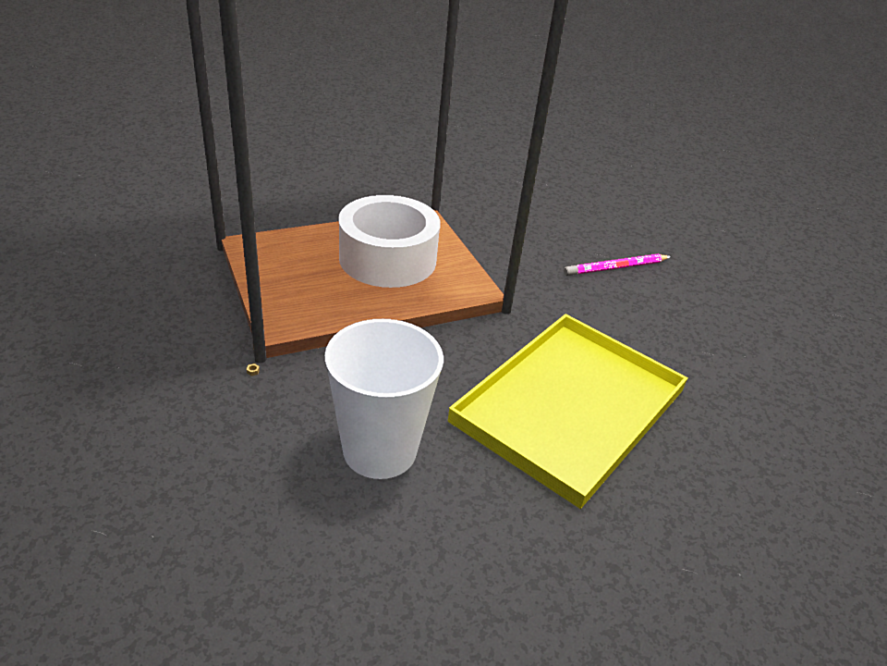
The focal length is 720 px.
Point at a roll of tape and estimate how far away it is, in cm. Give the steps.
Pixel: (388, 254)
Edges: (339, 241), (437, 241)
Size in pixels = 437 - 339 = 98 px
Actual size ~ 9.8 cm
Depth = focal length * actual size / size in pixels = 720 * 9.8 / 98 = 72.0 cm
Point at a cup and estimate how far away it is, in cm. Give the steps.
Pixel: (382, 367)
Edges: (376, 319), (405, 471)
Size in pixels = sqrt((405 - 376)**2 + (471 - 319)**2) = 155 px
Actual size ~ 12.0 cm
Depth = focal length * actual size / size in pixels = 720 * 12.0 / 155 = 55.7 cm
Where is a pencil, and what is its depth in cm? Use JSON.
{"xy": [613, 265], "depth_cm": 81.5}
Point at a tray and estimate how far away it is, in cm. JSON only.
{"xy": [568, 407], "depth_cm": 63.5}
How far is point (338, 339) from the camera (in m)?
0.531
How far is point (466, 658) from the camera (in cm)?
45.4
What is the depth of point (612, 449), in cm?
60.0
